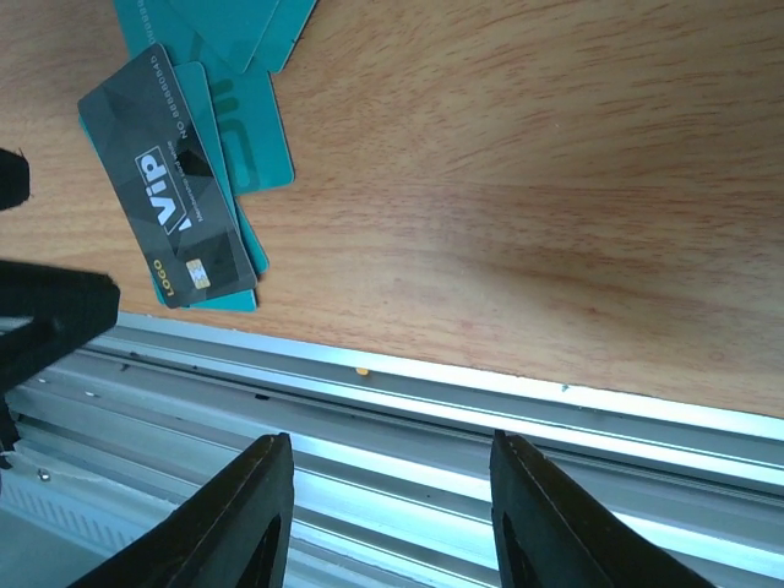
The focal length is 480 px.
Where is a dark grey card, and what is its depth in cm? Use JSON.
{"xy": [135, 115], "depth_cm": 16.9}
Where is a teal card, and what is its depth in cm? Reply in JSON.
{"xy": [243, 98], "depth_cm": 15.0}
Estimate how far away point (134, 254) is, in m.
0.198
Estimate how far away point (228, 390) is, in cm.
22.3
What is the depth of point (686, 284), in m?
0.116
